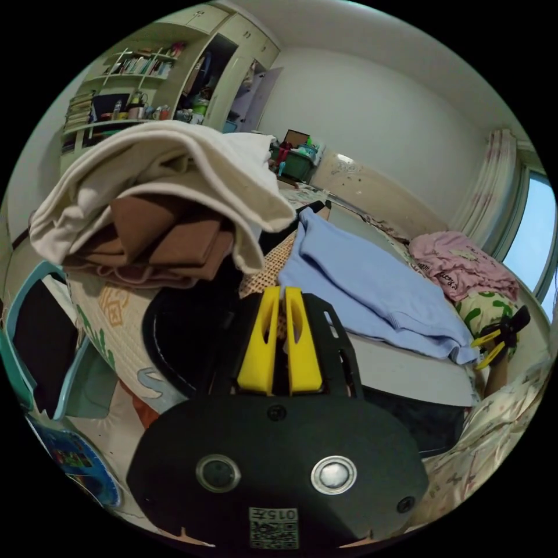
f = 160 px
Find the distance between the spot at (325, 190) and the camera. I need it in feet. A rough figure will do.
6 feet
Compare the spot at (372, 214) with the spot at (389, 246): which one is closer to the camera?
The spot at (389, 246)
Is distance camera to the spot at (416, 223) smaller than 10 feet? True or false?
True
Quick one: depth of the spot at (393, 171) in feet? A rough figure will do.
5 feet
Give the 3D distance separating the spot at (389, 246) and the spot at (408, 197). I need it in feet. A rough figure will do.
5 feet
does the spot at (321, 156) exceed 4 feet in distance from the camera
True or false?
True
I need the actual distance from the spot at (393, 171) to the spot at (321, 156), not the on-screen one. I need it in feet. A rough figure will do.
3 feet
